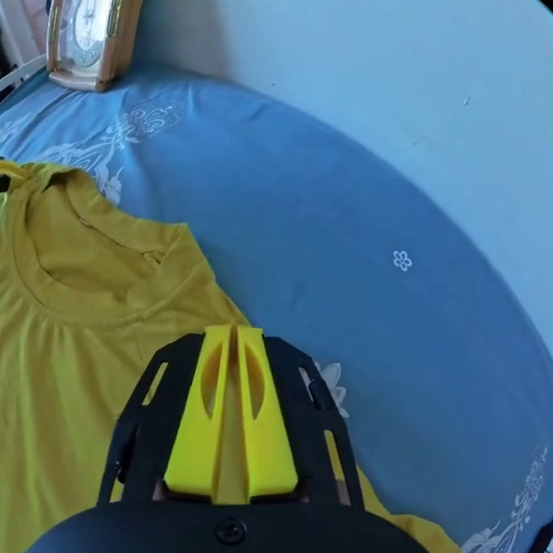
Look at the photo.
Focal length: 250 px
From where the picture was taken, the point at (x=30, y=266) is about 20.0 centimeters away.
In the depth comparison of the point at (x=65, y=329) and the point at (x=188, y=130), the closer one is the point at (x=65, y=329).
Between the point at (x=68, y=381) and the point at (x=294, y=173), the lens is nearest to the point at (x=68, y=381).
Between the point at (x=48, y=507) and the point at (x=175, y=128), the one more in the foreground is the point at (x=48, y=507).
The Euclidean distance from the point at (x=294, y=173) to the point at (x=188, y=130) measures 17.6 centimeters.
A straight line from the point at (x=65, y=329) to the point at (x=68, y=381) would be 5.1 centimeters long.
